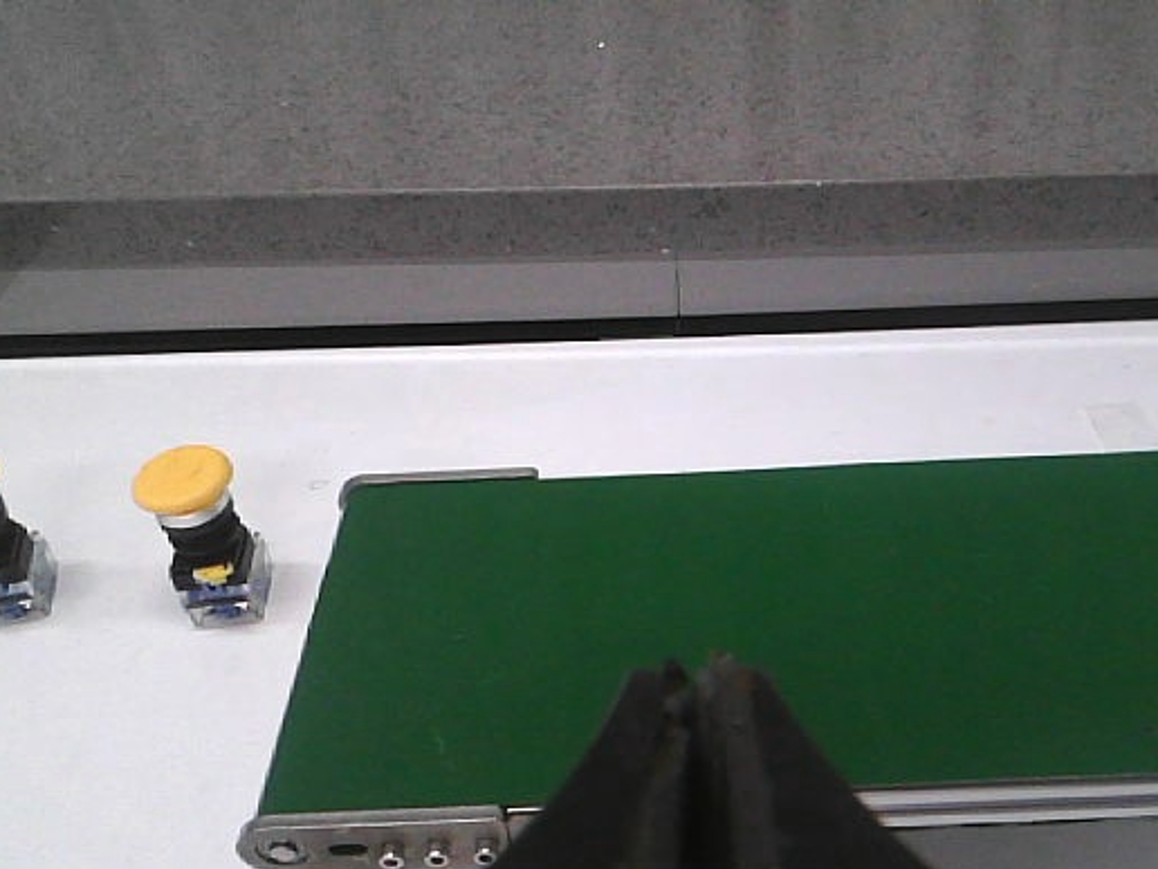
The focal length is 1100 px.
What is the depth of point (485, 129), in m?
0.618
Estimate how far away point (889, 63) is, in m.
0.675
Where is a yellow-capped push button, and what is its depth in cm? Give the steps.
Location: (185, 481)
Endpoints: (135, 480), (230, 480)
Apparent span = 230 - 135 = 95 px
Actual span ≈ 3.7 cm
Distance = focal length · actual span / apparent span = 1100 · 3.7 / 95 = 42.8 cm
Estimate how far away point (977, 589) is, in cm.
39.7
